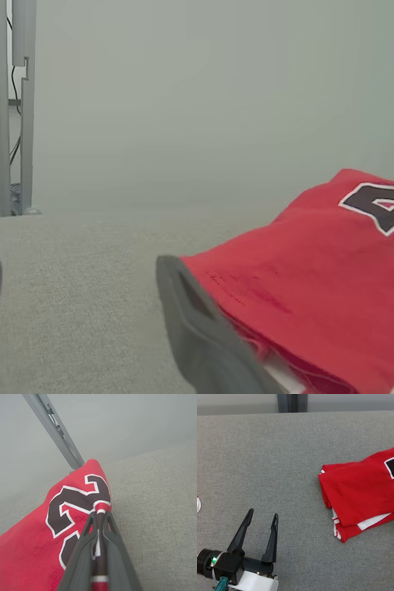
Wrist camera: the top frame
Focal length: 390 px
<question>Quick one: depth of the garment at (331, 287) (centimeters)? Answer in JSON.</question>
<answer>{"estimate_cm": 27.7}</answer>
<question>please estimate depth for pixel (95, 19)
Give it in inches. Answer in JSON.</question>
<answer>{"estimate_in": 24.0}</answer>
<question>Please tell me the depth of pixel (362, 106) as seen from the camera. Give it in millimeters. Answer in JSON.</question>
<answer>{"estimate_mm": 947}</answer>
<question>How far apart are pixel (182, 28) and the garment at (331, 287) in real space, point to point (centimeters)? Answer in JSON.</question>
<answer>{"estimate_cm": 53.9}</answer>
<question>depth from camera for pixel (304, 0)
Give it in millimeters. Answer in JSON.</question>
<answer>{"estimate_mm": 777}</answer>
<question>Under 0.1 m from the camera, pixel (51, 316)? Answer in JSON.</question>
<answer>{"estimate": false}</answer>
